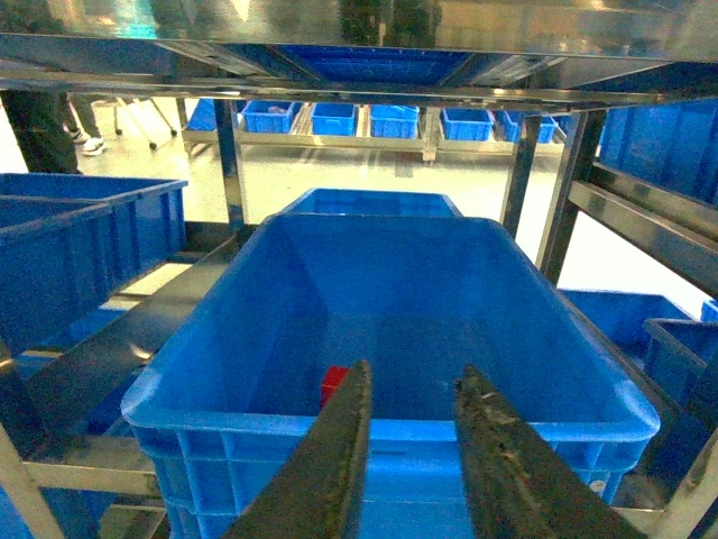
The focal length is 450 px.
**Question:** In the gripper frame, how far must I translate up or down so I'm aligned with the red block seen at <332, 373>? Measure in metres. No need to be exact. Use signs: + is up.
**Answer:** -0.28

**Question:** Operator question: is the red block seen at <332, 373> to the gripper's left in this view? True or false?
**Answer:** true

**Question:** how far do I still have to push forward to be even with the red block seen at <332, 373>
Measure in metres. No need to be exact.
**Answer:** 0.31

